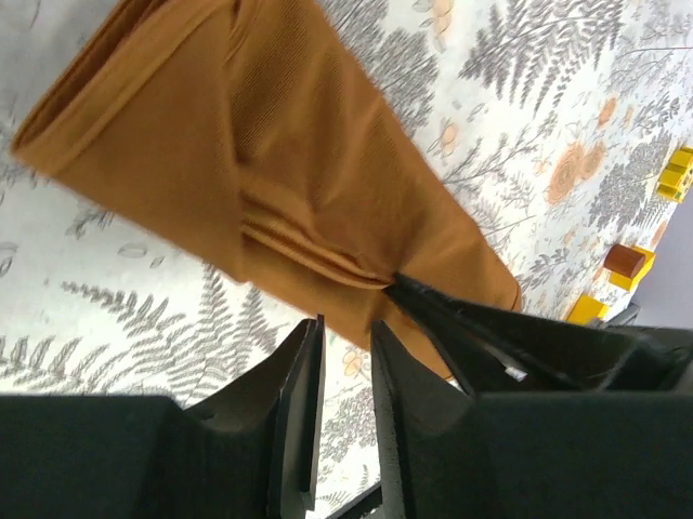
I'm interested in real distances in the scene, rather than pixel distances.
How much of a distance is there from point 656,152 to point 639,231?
11.8 cm

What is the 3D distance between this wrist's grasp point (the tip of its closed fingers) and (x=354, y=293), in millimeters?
73

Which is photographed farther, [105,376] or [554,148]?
[554,148]

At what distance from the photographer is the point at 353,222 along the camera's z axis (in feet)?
0.66

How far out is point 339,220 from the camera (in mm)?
195

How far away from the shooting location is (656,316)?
2.354ft

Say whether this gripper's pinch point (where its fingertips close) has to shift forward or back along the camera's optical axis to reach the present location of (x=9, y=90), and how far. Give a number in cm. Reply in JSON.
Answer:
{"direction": "back", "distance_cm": 3.7}

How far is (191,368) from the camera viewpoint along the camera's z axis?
0.613 feet

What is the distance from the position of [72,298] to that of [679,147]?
1.906 ft

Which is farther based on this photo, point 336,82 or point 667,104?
point 667,104

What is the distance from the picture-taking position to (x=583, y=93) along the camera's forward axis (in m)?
0.30

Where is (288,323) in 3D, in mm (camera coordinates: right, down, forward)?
(-26, 29, 213)

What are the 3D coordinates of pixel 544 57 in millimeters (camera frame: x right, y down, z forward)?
(109, -111, 254)

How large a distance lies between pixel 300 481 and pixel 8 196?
104 millimetres

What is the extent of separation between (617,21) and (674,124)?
0.734 ft

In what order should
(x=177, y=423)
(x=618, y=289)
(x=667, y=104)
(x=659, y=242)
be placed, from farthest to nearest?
(x=659, y=242) > (x=618, y=289) > (x=667, y=104) > (x=177, y=423)

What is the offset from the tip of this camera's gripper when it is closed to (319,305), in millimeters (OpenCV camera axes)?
(-11, 1, 64)

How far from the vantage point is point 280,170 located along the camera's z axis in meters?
0.17

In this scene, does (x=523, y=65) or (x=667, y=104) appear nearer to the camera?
(x=523, y=65)

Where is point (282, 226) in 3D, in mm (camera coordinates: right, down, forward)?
(-24, -12, 176)

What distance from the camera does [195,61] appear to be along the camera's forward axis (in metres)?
0.13

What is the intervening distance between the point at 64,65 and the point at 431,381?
0.383 ft

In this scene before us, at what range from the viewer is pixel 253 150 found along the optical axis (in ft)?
0.52

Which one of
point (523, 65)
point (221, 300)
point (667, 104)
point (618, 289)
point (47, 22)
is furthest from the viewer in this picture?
point (618, 289)

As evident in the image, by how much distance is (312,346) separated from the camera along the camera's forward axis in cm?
11.7

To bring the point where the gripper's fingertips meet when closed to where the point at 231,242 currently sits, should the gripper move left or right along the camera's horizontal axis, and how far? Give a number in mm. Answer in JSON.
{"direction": "left", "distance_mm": 40}
